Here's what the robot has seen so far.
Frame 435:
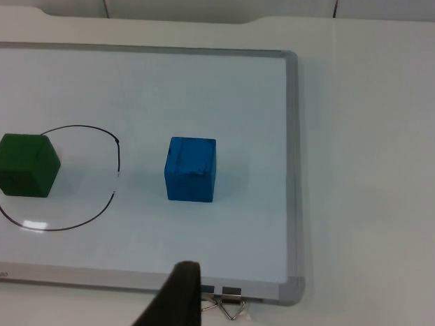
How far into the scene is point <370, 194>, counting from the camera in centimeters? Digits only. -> 46.0
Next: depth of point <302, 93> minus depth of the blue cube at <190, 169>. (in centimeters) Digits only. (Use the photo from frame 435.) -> 15.5
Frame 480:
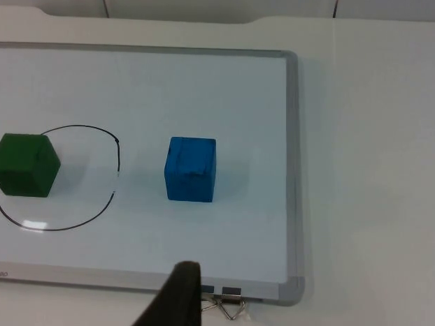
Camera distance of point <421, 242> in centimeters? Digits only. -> 41.8
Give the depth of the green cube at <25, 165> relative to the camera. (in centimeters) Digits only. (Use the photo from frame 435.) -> 43.6
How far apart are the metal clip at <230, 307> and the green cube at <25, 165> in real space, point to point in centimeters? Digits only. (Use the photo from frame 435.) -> 24.8
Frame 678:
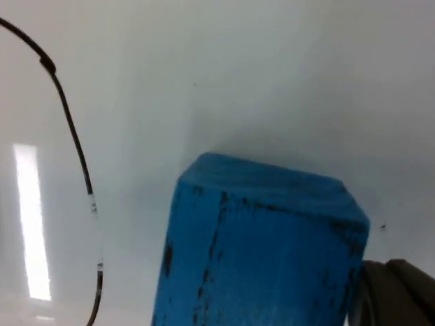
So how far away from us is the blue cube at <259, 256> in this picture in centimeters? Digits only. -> 10.4
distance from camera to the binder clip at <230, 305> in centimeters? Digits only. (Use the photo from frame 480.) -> 38.4
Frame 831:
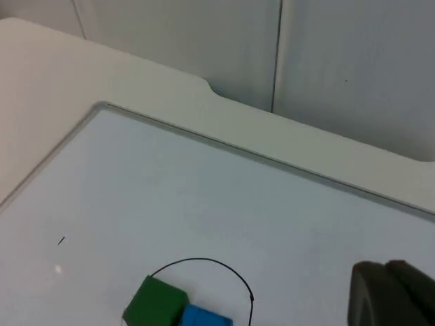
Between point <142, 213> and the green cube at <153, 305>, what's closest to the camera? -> green cube at <153, 305>
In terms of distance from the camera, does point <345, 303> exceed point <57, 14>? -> No
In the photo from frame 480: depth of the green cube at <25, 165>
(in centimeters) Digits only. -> 43.6
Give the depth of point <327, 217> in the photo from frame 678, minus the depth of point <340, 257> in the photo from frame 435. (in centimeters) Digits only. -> -31.0
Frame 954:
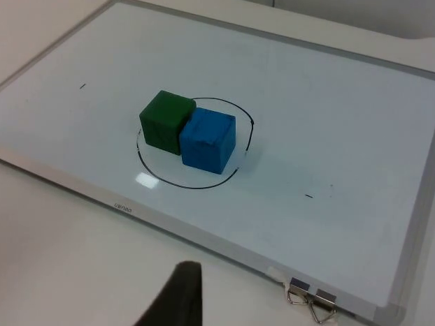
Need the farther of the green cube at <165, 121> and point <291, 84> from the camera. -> point <291, 84>
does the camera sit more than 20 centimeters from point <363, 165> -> Yes
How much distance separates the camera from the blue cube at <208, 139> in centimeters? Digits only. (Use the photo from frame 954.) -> 45.4
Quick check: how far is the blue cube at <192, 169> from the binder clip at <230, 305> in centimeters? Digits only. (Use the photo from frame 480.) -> 13.3
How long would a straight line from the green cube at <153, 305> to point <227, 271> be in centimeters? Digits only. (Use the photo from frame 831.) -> 10.6
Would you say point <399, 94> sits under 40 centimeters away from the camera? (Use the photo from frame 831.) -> No
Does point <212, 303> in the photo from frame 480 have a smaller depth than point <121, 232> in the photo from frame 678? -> No
